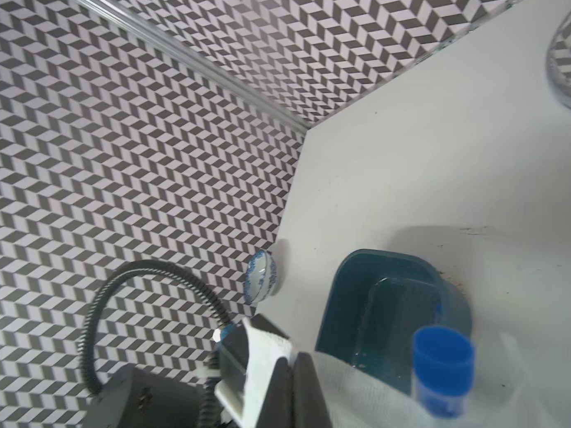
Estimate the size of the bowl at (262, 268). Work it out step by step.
Real size ≈ 11.9 cm
Edges: (253, 305), (268, 252)
Apparent size = √((268 − 253)² + (305 − 252)²) = 55 px
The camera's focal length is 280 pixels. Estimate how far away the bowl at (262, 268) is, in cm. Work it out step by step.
Distance from the camera = focal length × real size ÷ apparent size = 280 × 11.9 ÷ 55 = 60.6 cm
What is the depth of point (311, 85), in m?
0.658
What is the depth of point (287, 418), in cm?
6.7
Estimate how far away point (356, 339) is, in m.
0.375
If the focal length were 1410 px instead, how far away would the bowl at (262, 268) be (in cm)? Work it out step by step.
Distance from the camera = focal length × real size ÷ apparent size = 1410 × 11.9 ÷ 55 = 305.1 cm
